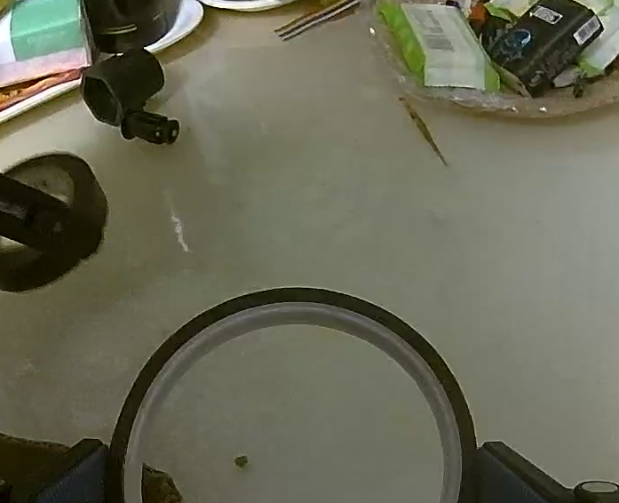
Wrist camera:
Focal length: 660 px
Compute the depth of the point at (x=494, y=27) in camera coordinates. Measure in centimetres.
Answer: 47.9
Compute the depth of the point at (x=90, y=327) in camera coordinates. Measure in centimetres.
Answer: 33.3
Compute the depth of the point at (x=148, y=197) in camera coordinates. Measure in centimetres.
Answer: 39.6
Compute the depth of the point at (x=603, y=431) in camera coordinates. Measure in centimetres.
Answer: 26.9
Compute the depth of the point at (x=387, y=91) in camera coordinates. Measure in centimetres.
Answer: 45.2
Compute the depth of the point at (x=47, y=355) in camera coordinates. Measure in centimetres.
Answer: 32.2
